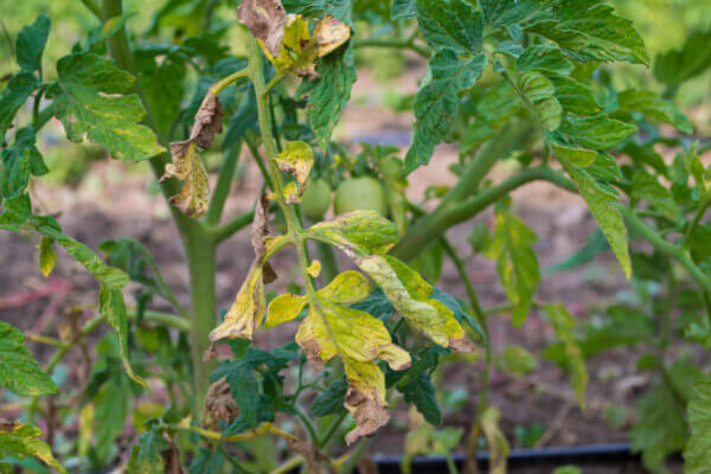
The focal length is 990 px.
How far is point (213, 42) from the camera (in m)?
0.790
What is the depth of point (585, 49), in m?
0.580
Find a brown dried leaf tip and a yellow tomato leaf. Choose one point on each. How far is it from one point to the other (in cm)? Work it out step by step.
Brown dried leaf tip: at (193, 161), depth ≈ 58.0 cm
Yellow tomato leaf: at (416, 301), depth ≈ 53.4 cm
Offset in the image plane ≈ 15.1 cm
Depth offset = 58.0 − 53.4 = 4.6 cm
Distance = √(offset in the image plane² + depth offset²) = √(15.1² + 4.6²) = 15.8 cm
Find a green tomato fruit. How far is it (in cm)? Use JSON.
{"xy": [360, 196], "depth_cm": 77.7}
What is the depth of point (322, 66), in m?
0.564
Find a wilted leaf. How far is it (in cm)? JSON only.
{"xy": [440, 102], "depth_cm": 58.3}
